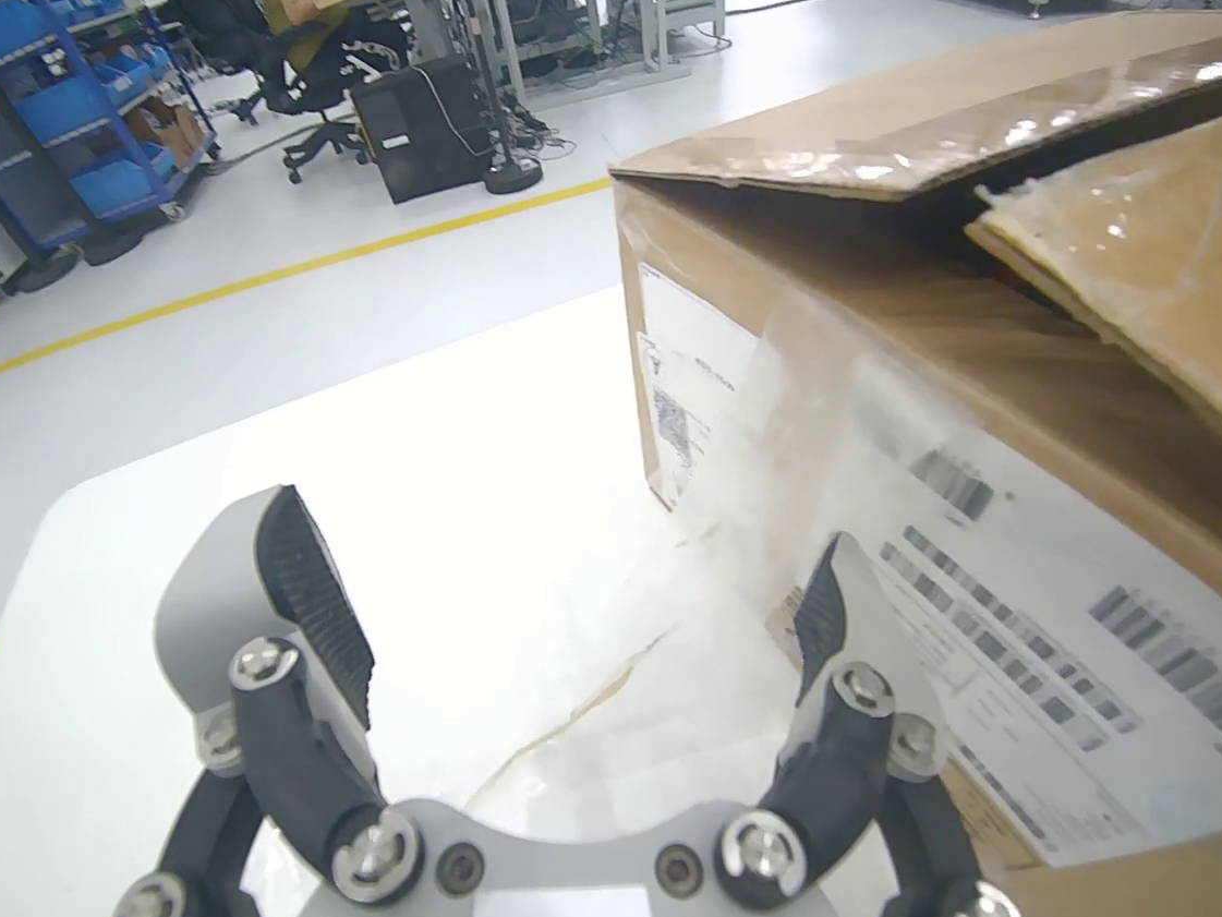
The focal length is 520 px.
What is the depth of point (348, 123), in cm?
276.9
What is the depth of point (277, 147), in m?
3.229
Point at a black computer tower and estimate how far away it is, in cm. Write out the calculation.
Location: (426, 124)
Edge pixels: (369, 146), (487, 112)
Apparent size = sqrt((487 - 369)^2 + (146 - 112)^2) = 123 px
Physical size: about 51.5 cm
Distance = focal length * physical size / apparent size = 520 * 51.5 / 123 = 217.7 cm
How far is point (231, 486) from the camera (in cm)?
36.9
